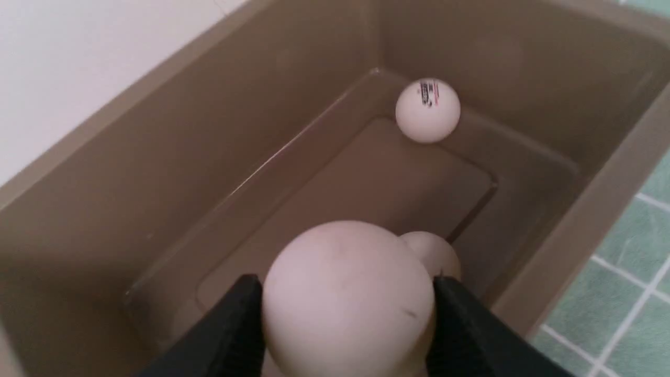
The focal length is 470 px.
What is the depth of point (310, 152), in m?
0.350
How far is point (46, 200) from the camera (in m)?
0.248
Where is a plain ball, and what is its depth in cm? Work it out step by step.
Location: (429, 103)
Endpoints: (395, 111), (460, 111)
Size in the image = 460 - 395 = 65 px
True size ~ 4.3 cm
Distance from the camera = focal length * true size / size in the image = 470 * 4.3 / 65 = 31.1 cm
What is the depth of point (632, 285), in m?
0.255
